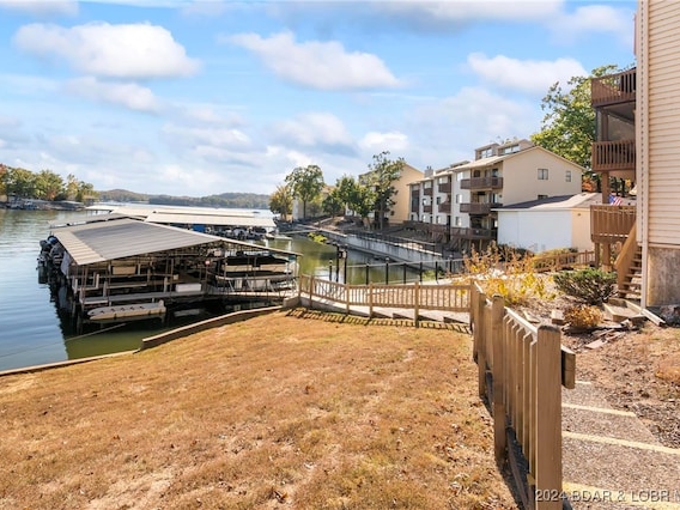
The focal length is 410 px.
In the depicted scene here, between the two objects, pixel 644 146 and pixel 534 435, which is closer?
pixel 534 435

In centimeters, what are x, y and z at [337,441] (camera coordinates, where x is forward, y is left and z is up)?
(507, 4, -228)

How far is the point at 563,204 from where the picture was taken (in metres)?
30.4

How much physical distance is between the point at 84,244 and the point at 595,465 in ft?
86.1

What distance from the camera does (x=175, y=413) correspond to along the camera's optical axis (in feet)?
21.7

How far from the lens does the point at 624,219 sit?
49.0 ft

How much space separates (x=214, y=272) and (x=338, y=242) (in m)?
40.3

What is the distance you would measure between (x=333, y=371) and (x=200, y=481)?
3.70 metres

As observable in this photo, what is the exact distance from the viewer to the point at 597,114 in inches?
730

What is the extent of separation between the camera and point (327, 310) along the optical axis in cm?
1548

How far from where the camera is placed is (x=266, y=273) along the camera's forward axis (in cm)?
2510

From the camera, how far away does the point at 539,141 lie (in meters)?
46.0

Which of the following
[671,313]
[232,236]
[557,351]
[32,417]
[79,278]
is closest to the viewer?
[557,351]

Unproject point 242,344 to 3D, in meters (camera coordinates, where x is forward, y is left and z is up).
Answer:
(11.71, 2.79, -2.54)

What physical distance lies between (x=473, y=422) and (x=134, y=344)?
14930mm

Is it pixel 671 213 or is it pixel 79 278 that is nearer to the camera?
pixel 671 213

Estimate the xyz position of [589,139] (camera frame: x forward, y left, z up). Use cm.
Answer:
(4038, -2365, 1097)

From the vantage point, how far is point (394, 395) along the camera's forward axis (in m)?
6.39

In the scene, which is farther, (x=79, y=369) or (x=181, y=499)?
(x=79, y=369)

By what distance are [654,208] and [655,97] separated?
114 inches

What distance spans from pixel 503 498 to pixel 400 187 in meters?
68.1

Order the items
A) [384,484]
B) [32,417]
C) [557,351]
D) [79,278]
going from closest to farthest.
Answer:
[557,351] < [384,484] < [32,417] < [79,278]

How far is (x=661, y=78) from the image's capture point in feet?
36.1
